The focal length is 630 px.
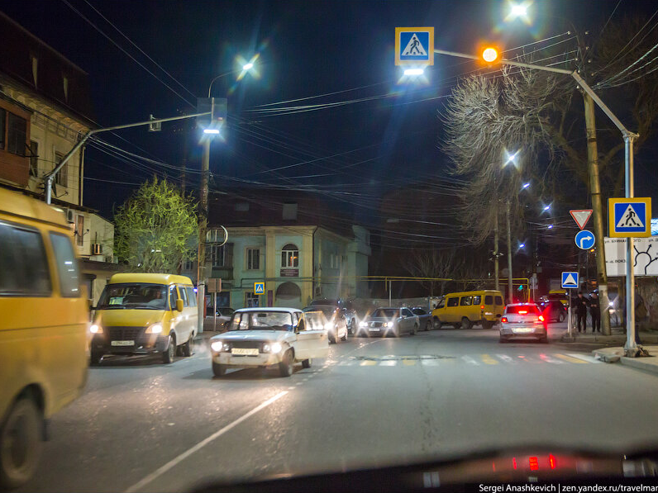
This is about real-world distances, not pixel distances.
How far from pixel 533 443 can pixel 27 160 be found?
24140 mm

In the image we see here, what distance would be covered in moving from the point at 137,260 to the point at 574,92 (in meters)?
21.7

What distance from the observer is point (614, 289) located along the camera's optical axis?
42868mm

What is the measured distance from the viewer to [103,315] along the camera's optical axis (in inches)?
652

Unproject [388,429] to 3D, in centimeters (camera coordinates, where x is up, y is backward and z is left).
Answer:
(-225, -777, -73)

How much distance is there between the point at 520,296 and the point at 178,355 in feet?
166

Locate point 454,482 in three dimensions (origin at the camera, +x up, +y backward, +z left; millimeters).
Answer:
(-2072, -5532, -1098)

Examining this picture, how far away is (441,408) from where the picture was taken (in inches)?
360

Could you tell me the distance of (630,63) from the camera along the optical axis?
2215 cm

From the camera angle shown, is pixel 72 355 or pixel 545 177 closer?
pixel 72 355

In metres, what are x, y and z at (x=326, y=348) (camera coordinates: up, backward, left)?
(-2.59, -15.99, 0.07)

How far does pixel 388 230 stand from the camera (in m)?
72.0

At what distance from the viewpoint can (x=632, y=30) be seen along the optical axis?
2243cm

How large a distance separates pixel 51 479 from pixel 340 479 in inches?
103

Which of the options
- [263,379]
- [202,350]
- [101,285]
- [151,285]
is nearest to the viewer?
[263,379]

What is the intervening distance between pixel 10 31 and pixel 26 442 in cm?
2734

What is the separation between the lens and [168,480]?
18.6ft

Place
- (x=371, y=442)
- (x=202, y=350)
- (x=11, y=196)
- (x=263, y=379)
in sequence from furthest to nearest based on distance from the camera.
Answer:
(x=202, y=350)
(x=263, y=379)
(x=371, y=442)
(x=11, y=196)

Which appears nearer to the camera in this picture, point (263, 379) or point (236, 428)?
point (236, 428)

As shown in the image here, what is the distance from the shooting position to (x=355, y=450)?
21.9ft

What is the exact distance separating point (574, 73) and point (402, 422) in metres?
11.3

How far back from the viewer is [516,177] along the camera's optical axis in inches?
1038

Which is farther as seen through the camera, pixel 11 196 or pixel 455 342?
pixel 455 342
